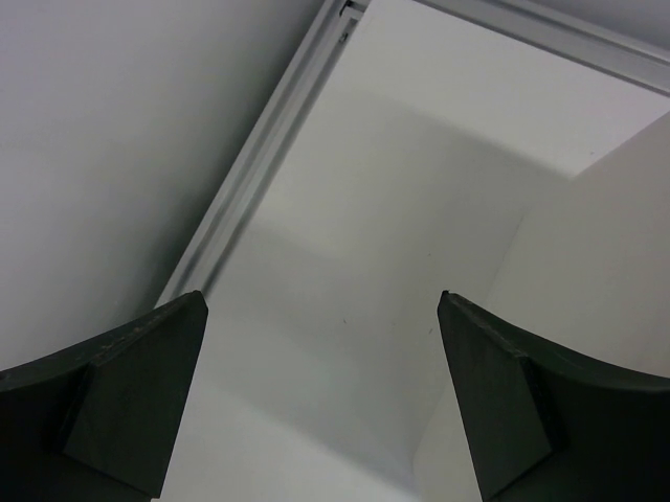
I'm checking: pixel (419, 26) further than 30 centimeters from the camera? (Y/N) Y
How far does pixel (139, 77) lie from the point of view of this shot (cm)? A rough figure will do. 33
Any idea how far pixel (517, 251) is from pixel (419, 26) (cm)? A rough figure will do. 24
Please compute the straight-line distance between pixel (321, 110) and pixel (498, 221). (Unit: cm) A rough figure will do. 19
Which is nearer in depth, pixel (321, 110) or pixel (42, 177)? pixel (42, 177)
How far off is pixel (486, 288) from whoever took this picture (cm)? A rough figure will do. 35
